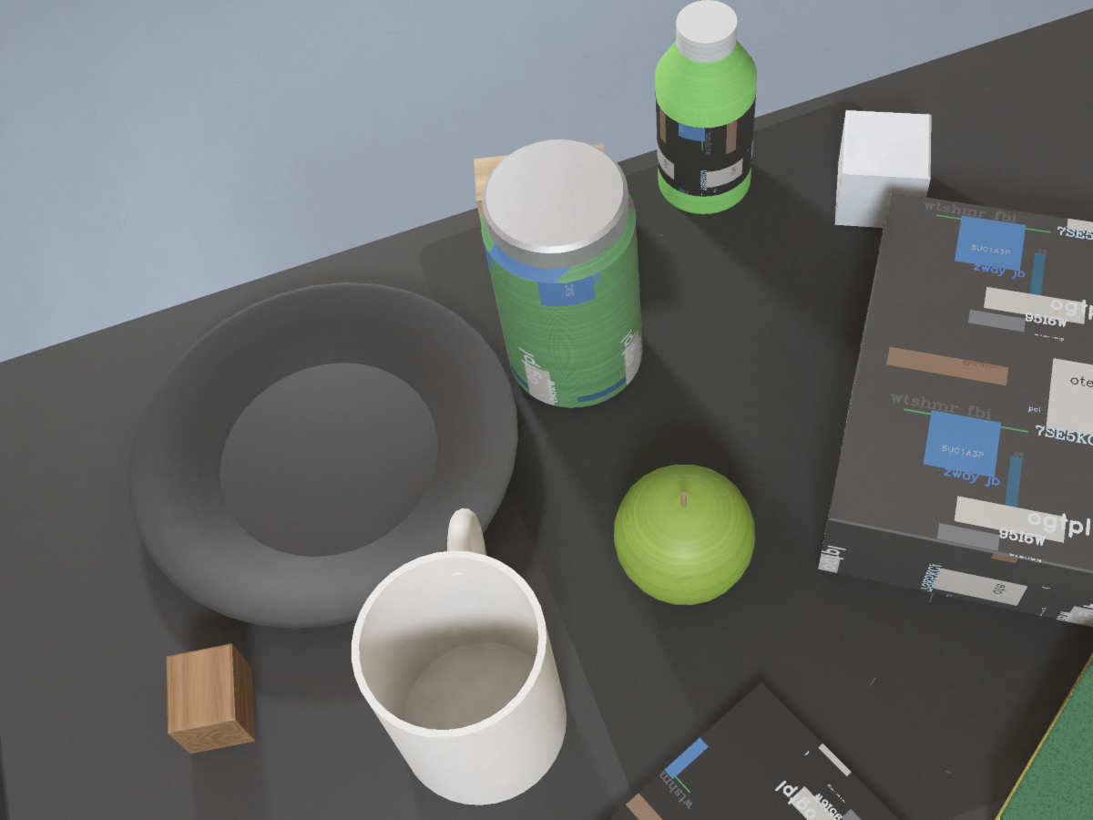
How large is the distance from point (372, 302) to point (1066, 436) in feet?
1.162

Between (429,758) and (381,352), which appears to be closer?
(429,758)

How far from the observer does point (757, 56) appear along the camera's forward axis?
6.447 ft

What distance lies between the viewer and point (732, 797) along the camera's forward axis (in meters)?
0.563

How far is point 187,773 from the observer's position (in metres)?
0.601

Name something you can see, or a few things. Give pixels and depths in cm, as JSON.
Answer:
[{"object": "block", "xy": [209, 699], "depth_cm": 58.3}, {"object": "mug", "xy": [462, 671], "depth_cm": 61.0}]

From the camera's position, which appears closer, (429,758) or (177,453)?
(429,758)

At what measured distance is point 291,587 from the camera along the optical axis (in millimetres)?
631

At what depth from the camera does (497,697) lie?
0.601 m

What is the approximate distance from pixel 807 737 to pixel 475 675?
15.2 centimetres

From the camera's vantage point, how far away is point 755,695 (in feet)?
1.920

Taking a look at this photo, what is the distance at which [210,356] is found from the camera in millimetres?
701

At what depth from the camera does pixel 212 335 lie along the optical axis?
0.704m

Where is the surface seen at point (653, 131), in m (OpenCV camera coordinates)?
(0.155, -0.404, 1.907)

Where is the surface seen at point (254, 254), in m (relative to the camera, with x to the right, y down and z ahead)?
(-0.413, -0.219, 1.859)

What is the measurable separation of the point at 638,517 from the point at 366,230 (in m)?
1.345

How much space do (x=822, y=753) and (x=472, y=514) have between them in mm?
184

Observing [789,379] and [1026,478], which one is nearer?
[1026,478]
